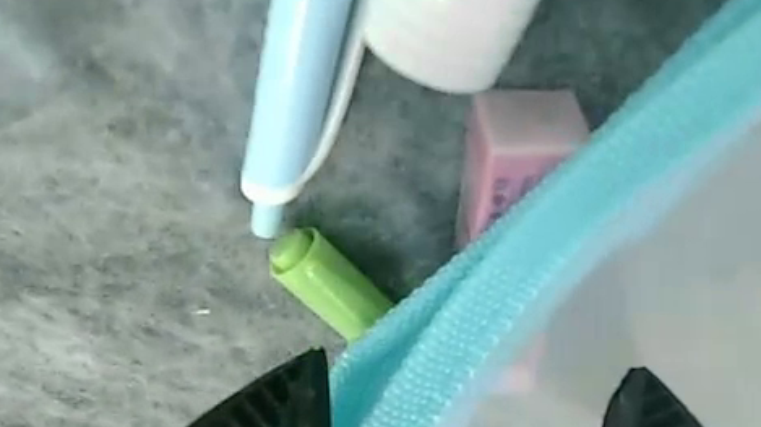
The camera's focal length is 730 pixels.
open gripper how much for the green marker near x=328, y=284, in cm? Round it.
1 cm
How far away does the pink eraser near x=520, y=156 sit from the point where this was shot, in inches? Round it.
4 in
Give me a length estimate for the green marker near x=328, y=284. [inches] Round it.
1 in
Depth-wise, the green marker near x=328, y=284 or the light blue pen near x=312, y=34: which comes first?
the light blue pen
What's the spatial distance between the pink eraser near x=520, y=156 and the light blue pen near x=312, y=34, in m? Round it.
0.03 m
